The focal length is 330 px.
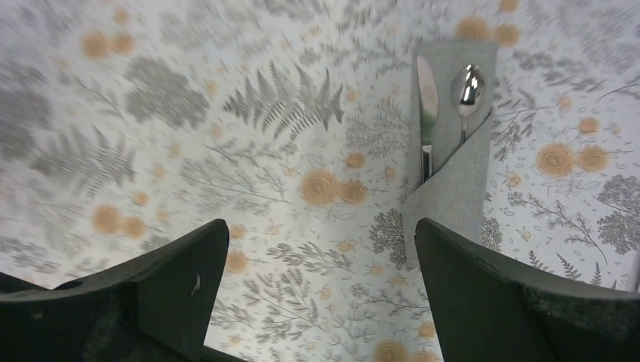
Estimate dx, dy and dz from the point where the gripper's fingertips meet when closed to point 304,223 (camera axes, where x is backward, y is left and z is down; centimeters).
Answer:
(-25.7, 2.2, 3.0)

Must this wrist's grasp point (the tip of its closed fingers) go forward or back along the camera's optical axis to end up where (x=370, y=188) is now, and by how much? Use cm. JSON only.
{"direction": "forward", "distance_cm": 25.1}

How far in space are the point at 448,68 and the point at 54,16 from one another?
1.764ft

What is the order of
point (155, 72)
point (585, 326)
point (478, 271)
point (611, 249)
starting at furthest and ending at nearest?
point (155, 72) → point (611, 249) → point (478, 271) → point (585, 326)

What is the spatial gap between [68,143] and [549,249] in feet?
2.069

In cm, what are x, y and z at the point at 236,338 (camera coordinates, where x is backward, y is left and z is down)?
(-41.0, 10.9, 19.5)

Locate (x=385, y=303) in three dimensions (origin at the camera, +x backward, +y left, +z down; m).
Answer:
(-0.394, -0.075, 0.144)

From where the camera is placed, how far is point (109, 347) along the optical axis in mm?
68

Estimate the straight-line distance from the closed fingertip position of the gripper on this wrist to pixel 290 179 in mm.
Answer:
265

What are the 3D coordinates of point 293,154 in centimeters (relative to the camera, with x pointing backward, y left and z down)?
(-41.1, 3.8, -3.7)

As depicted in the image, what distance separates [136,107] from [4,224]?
249 mm

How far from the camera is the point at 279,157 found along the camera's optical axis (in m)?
0.412

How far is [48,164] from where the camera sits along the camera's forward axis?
44.4cm

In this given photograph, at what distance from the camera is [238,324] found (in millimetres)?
411

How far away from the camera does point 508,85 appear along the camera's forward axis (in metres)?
0.390

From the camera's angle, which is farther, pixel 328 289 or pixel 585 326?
pixel 328 289

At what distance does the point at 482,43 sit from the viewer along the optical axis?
392 mm

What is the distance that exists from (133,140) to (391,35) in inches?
14.23

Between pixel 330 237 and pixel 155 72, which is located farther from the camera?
pixel 155 72

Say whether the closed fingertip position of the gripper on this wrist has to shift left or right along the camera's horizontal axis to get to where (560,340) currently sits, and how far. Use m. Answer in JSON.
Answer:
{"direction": "right", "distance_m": 0.044}

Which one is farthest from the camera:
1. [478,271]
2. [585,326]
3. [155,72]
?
[155,72]

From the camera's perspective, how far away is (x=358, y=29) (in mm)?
408

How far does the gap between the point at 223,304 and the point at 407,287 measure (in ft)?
0.758

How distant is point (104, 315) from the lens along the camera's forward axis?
6.6cm

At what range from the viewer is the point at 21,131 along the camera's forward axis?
1.475 ft

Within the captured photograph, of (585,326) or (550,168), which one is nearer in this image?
(585,326)

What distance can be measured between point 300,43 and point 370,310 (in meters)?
0.344
